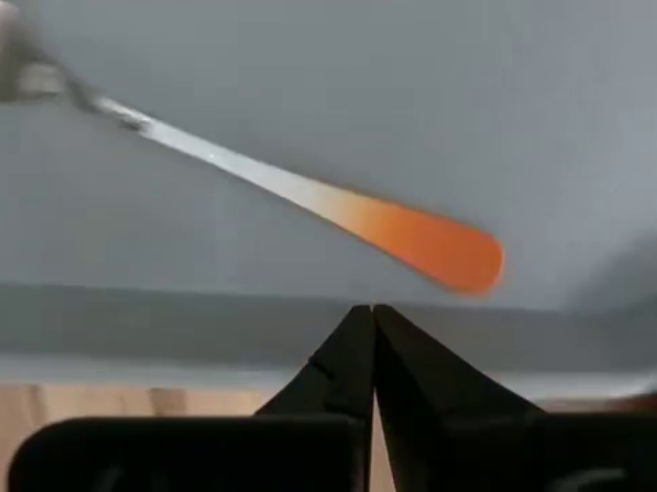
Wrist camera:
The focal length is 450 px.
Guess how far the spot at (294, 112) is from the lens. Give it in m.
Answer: 0.128 meters
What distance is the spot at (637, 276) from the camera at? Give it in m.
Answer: 0.148 meters
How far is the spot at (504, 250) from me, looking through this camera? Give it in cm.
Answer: 14.3 centimeters
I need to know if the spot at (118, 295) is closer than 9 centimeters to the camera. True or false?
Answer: false
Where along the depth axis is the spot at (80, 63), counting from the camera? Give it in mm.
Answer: 121 millimeters
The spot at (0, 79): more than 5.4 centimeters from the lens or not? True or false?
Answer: true
